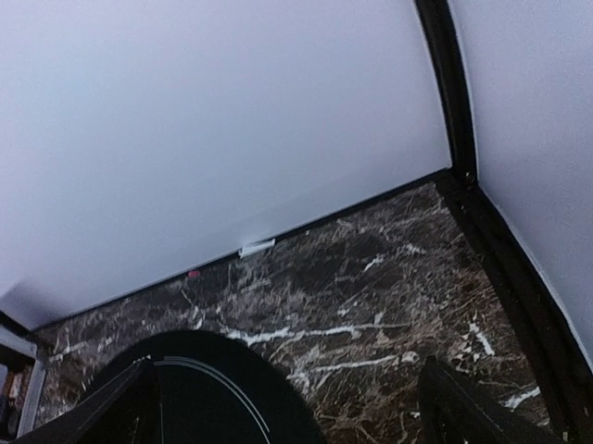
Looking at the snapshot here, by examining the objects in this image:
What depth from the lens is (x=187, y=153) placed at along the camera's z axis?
39.0 centimetres

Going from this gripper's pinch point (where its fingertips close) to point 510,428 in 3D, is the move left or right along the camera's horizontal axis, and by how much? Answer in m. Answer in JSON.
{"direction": "right", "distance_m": 0.049}

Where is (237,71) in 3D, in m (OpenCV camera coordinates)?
(-0.057, -0.170, 0.327)

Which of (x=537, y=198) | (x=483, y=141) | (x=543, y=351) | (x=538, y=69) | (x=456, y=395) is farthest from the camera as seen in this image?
(x=483, y=141)

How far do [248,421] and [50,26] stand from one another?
1.642 ft

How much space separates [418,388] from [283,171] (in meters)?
0.356

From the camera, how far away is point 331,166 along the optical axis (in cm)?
42.3

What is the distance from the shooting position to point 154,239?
0.488m

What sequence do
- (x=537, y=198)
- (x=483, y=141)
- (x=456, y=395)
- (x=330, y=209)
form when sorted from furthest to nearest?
(x=330, y=209) > (x=483, y=141) > (x=537, y=198) > (x=456, y=395)

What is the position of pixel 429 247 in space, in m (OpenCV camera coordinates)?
(0.163, 0.029, 0.342)

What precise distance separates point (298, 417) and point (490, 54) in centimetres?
40.3

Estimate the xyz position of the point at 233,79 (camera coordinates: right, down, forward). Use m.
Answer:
(-0.061, -0.163, 0.332)

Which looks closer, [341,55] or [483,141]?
[341,55]

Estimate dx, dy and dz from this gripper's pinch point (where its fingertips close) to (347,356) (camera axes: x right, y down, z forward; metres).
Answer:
(0.061, 0.085, 0.207)

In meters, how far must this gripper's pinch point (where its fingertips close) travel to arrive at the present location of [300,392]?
0.235

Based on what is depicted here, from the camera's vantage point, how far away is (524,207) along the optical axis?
292 mm

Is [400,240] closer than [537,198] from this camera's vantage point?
No

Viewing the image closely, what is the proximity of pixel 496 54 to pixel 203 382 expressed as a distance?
0.481 m

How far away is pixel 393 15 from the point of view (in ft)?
0.950

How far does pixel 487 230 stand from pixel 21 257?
81.3cm

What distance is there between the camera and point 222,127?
14.64 inches

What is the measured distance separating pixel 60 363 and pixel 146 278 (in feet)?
0.973

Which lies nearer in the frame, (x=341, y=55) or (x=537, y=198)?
(x=537, y=198)

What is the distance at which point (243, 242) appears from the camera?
20.03 inches

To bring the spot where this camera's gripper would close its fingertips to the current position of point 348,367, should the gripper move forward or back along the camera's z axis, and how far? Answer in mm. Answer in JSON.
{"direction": "forward", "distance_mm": 198}

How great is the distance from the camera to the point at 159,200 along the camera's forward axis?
43.7 cm

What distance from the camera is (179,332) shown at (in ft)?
1.402
